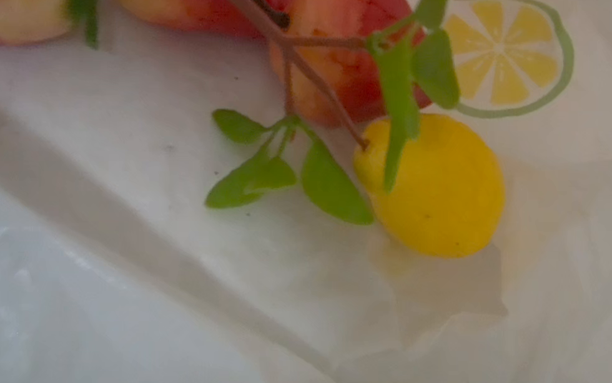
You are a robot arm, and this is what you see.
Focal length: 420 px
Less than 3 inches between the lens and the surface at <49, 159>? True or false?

false

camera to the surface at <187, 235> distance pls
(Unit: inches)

5.9 inches

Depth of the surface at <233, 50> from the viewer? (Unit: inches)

7.1 inches

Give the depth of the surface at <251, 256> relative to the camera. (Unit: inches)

6.2 inches

